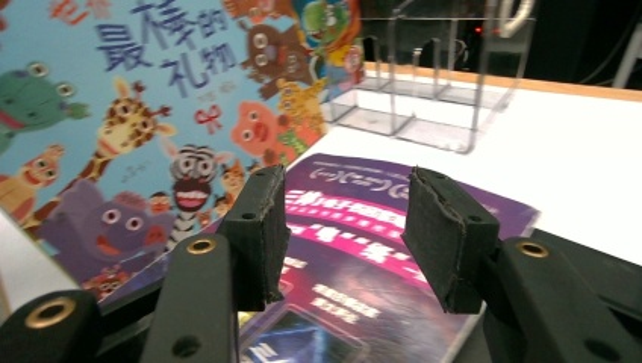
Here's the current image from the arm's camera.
Which is more close to camera, point (523, 144) or point (271, 313)? Tell me briefly. Point (271, 313), I think.
What's the distance from my viewpoint to point (244, 331)? A rough figure will do. Tell me briefly. Roughly 147 millimeters from the viewpoint.
What depth does the camera see point (488, 47) at? A rough figure will do. Tell me briefly. Looks like 244 millimeters.
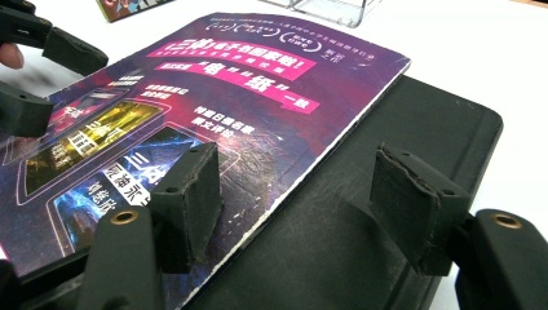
Which is more close to camera, point (261, 190) or point (465, 70)? Tell me briefly. Point (261, 190), I think.
What's the distance from my viewpoint to point (459, 158)? A rough figure will do. Tell me briefly. Roughly 128 millimeters from the viewpoint.
What depth does the camera see point (375, 52) at? A rough figure will do. Tell me briefly. Looks like 171 millimeters.
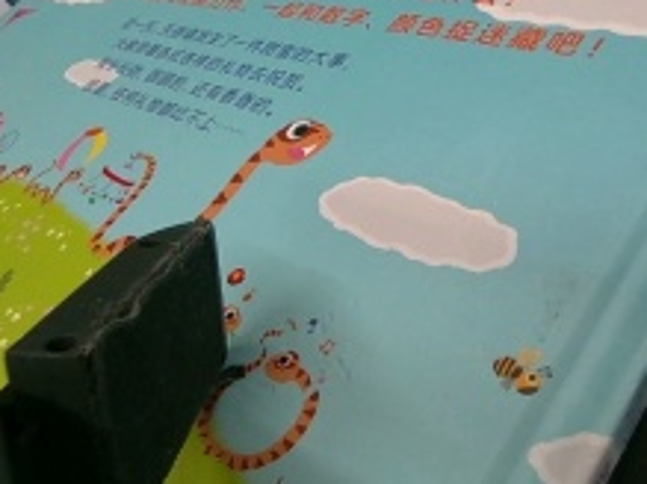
Which is more close to camera, point (592, 432) or point (270, 54)? Tell me briefly. Point (592, 432), I think.
What's the distance from my viewpoint to point (412, 81)? A rough figure will do. Tell me briefly. Roughly 127 millimeters from the viewpoint.
What depth does the camera see point (163, 10) at? A rough figure will do. Tell me briefly. Looks like 202 millimeters.
